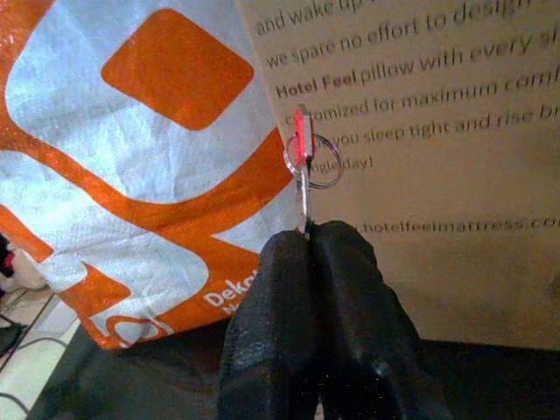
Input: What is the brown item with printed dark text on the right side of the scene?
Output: A cardboard box
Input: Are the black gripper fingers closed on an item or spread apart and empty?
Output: The gripper fingers are closed on a small metal item.
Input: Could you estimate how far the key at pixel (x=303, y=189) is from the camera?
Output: Roughly 0.104 m
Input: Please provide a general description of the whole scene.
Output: Two black gripper fingers hold a small metal object with a red part and a ring attached, above a dark surface. Behind it stand an orange and white bag and a brown cardboard panel printed with text about a pillow. Some cables are visible at the lower left.
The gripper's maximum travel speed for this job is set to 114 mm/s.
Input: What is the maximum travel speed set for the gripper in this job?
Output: The maximum travel speed is set to 114 mm/s.
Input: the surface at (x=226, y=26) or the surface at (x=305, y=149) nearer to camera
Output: The surface at (x=305, y=149)
